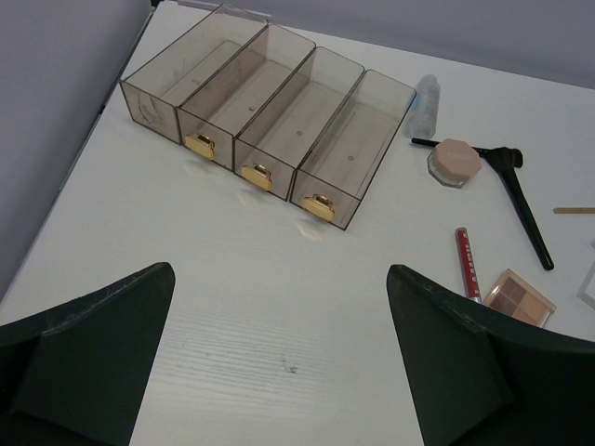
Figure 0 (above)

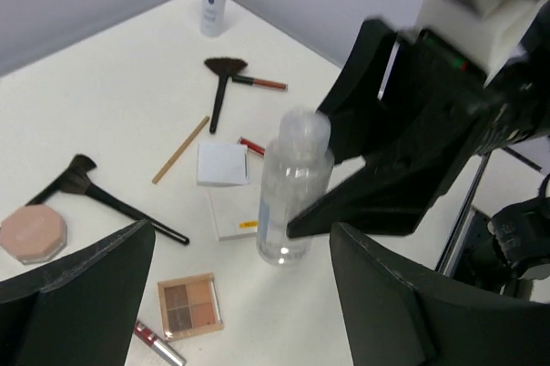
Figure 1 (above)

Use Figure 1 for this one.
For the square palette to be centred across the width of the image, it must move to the right.
